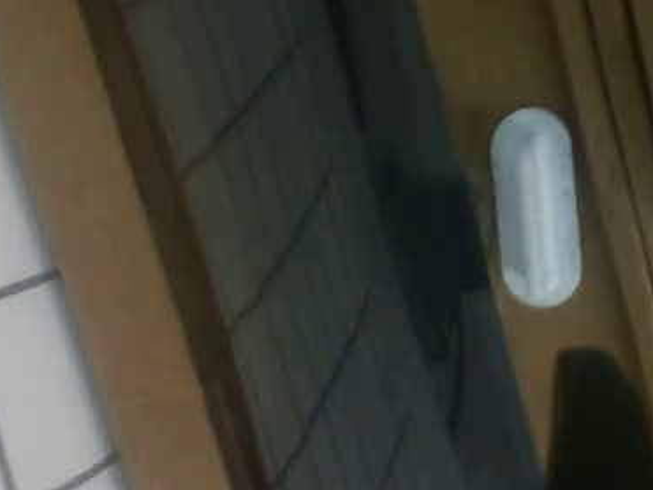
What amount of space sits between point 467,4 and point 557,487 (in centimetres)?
14.7

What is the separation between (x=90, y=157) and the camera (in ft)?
0.818

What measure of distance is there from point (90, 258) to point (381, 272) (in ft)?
0.237

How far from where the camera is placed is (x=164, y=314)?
0.255 m

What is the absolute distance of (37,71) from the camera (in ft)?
0.815

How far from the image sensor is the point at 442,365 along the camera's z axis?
232 millimetres

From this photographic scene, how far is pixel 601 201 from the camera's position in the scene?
206mm

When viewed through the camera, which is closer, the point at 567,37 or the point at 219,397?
the point at 567,37

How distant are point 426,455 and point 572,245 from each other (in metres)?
0.063

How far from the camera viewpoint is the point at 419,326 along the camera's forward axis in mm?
232

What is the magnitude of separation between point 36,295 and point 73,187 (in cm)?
3.1

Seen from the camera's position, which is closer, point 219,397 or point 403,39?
point 403,39

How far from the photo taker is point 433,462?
24.1 cm

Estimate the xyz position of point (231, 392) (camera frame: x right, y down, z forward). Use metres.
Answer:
(-0.022, 0.035, 0.255)

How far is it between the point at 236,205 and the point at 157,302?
3.3 centimetres

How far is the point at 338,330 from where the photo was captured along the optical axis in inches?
9.48

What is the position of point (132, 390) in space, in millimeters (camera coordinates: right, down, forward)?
(-47, 35, 265)

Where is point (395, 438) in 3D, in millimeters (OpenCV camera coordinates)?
(16, 44, 243)

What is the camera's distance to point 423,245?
226 millimetres
